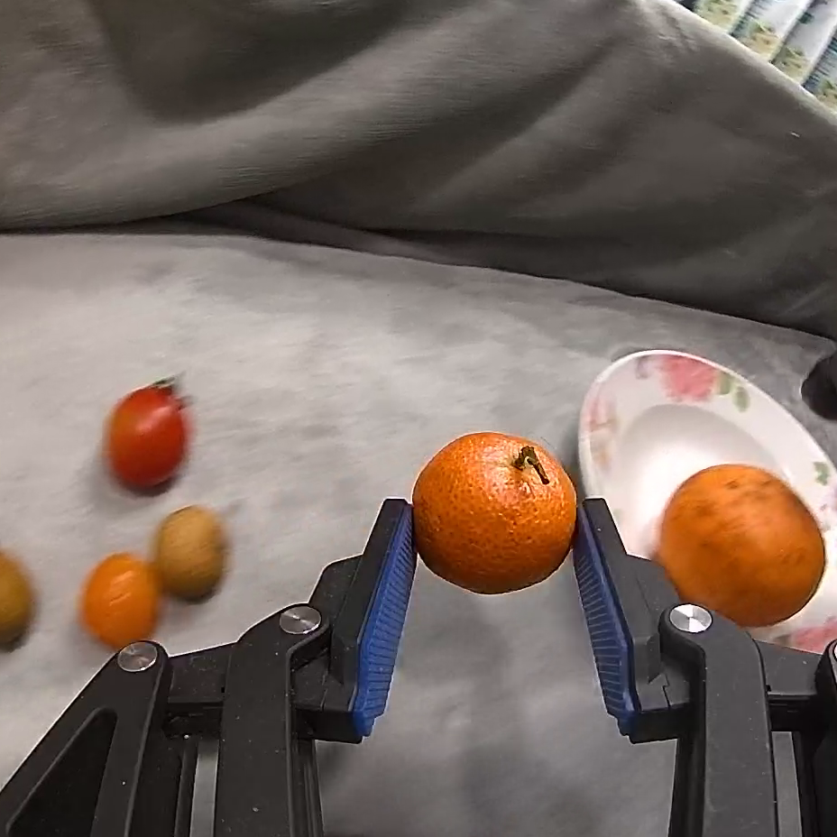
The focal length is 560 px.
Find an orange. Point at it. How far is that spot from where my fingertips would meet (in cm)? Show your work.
Where the fingertips would meet: at (494, 517), depth ~ 13.1 cm
Orange: at (495, 522), depth ~ 10.8 cm
Ahead = object depth - fingertip depth = 10.8 - 13.1 = -2.3 cm
Right of the fingertips ~ 0.0 cm
Down from the fingertips ~ -0.5 cm
Distance = sqrt(ahead**2 + right**2 + down**2) = sqrt((-2.3)**2 + 0.0**2 + (-0.5)**2) = 2.4 cm
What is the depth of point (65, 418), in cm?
15.9
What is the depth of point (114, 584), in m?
0.121
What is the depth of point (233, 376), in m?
0.207
